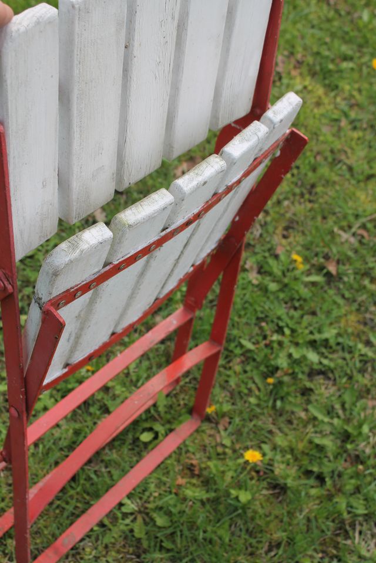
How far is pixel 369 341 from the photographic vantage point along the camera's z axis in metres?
3.11

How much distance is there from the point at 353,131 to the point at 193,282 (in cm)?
196

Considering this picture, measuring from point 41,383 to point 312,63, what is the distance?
3.29m

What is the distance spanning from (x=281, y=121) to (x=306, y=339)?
5.19 feet

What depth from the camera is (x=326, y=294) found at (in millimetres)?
3209

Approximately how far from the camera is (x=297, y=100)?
165 cm

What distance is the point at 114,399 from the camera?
106 inches

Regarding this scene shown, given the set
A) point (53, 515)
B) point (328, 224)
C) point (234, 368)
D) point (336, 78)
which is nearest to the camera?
point (53, 515)

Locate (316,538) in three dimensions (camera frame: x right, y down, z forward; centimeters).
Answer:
(46, 92, 245)

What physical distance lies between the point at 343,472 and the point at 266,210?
1.36 meters

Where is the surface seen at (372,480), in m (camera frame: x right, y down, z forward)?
(0.72, 0.77, 2.64)

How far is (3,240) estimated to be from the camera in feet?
3.77

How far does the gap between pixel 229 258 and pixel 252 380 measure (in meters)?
0.94

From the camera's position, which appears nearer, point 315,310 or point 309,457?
point 309,457

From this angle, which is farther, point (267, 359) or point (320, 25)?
point (320, 25)

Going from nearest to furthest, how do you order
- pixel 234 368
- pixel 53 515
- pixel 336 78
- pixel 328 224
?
1. pixel 53 515
2. pixel 234 368
3. pixel 328 224
4. pixel 336 78

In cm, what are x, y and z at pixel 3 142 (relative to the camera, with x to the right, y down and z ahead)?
(-28, -21, 103)

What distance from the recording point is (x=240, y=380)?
2.86 meters

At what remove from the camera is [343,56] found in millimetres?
4227

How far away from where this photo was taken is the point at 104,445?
243 cm

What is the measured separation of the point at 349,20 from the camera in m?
4.43

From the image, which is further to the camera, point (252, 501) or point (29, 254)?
point (29, 254)

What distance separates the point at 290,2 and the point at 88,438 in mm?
3175
